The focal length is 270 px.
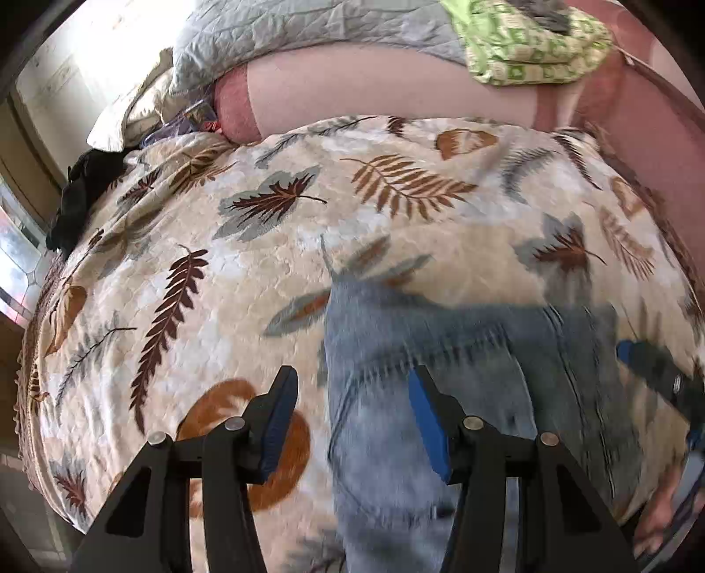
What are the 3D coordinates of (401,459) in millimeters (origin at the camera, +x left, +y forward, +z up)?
(-30, 141, -94)

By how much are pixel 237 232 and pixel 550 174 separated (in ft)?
1.615

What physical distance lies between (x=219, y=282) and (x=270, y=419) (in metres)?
0.231

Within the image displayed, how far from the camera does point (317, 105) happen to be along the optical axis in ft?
1.397

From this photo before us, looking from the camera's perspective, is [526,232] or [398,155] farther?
[398,155]

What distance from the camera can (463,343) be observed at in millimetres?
159

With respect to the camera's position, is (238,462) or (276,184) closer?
(238,462)

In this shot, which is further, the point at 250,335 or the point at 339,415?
the point at 250,335

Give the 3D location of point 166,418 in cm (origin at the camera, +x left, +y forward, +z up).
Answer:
(17.6, 19.6, -11.0)

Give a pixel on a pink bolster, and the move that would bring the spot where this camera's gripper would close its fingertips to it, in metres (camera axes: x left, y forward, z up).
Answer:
(375,97), offset (-0.046, 0.285, 0.437)

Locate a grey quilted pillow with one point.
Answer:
(287,39)

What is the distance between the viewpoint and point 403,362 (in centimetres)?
16.4

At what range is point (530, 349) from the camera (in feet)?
0.474

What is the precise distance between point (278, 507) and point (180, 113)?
0.702m

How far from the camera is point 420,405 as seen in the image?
0.096m

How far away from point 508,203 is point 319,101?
1.306 feet

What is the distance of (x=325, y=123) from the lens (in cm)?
43.9

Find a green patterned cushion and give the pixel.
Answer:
(528, 48)

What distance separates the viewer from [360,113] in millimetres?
442

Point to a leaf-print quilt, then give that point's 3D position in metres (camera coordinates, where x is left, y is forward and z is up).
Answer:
(247, 246), at (0.120, 0.291, 0.065)

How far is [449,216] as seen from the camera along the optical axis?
28.6 cm
